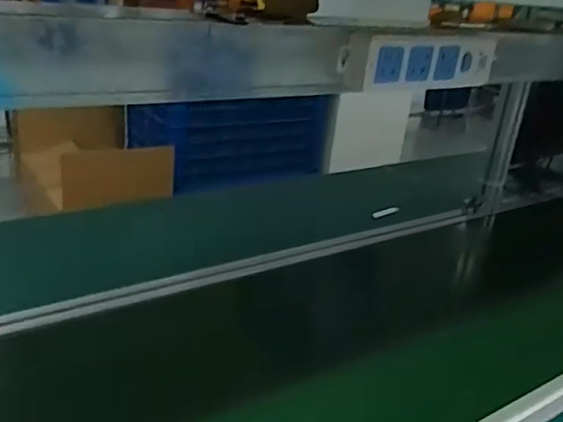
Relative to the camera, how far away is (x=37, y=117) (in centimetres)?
233.2

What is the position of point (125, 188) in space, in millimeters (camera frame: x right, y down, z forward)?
(-542, -78, 2092)

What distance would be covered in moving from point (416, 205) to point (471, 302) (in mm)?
309

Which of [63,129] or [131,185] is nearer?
[131,185]

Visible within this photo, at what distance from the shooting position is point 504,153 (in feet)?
4.47

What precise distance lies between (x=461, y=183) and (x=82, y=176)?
1239mm

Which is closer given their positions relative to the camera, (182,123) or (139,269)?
(139,269)

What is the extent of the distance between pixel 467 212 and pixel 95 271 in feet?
3.48

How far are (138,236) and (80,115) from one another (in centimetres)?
82.3

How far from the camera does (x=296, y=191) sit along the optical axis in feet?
5.42

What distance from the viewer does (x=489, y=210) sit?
140.3 centimetres

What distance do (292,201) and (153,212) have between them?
1.396 feet

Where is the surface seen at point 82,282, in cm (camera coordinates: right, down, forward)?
(-58.0, 20.9, 175.3)

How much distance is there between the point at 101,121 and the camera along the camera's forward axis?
8.026ft

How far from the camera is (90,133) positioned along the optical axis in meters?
2.43

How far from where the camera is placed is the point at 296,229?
5.375 feet

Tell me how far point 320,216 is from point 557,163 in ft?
2.73

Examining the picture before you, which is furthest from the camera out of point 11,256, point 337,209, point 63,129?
point 63,129

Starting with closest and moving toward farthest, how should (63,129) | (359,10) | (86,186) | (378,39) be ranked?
(378,39) < (359,10) < (86,186) < (63,129)

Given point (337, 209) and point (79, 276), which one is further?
point (79, 276)

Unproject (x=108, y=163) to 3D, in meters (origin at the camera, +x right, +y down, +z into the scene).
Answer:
(-0.584, -0.162, 2.027)

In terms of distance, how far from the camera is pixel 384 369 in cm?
115.2

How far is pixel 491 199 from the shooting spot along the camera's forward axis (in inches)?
55.34
